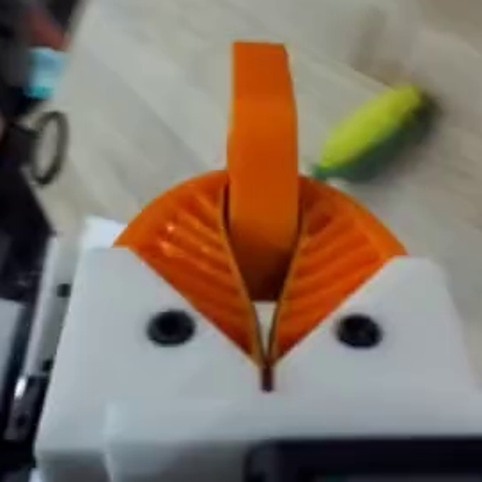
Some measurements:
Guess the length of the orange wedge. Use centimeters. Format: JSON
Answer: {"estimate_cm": 6.9}
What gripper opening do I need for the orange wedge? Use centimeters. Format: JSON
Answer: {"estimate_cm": 1.7}
